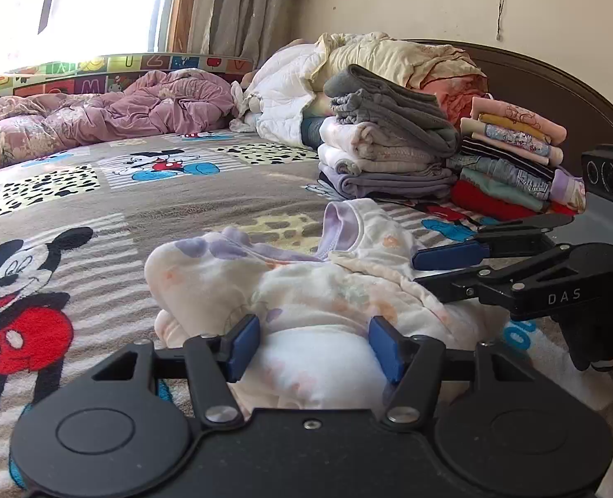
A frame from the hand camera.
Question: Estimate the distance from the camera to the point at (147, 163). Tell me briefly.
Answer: It's 0.644 m away.

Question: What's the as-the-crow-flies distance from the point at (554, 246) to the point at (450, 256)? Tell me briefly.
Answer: Roughly 0.080 m.

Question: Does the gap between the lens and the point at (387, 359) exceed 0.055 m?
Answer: yes

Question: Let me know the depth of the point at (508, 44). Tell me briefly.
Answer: Depth: 0.887 m.

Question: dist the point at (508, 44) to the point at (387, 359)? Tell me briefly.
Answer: Straight line: 1.473 m.

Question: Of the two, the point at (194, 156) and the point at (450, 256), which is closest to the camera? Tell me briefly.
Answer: Pretty sure it's the point at (450, 256).

